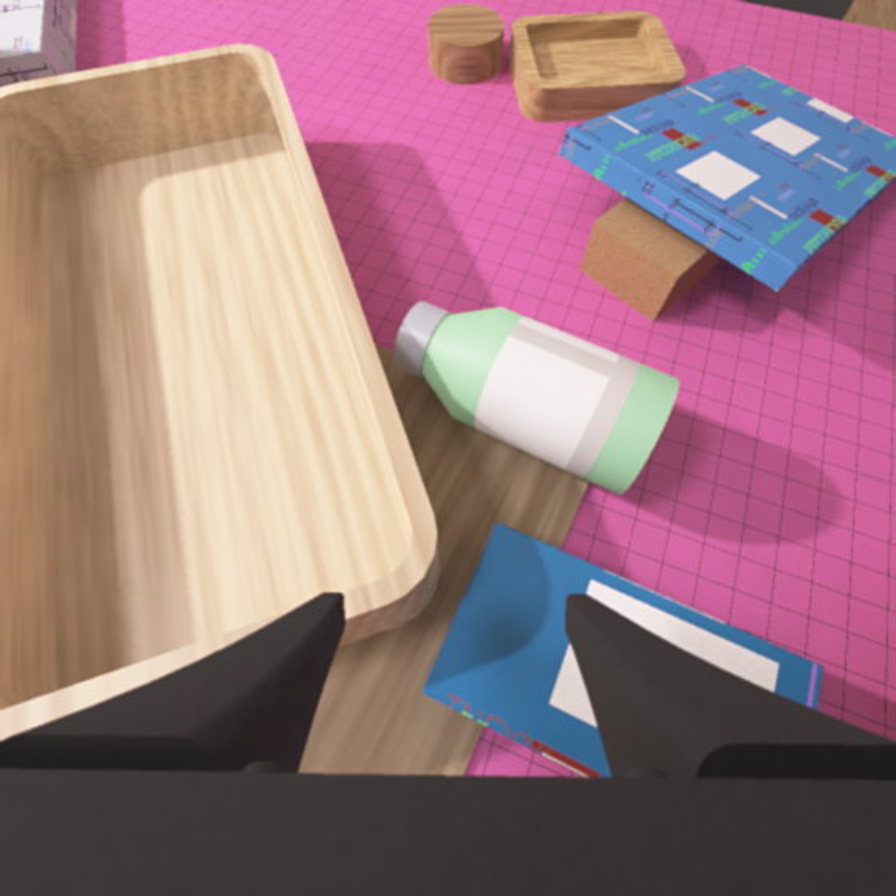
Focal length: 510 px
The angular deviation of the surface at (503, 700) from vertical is 90°.
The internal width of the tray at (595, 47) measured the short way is 64 mm.
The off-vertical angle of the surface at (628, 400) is 79°.
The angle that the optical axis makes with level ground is 65°.
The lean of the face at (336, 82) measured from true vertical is 90°.
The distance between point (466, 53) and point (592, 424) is 286 mm.
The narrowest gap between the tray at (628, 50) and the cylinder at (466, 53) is 5 mm.
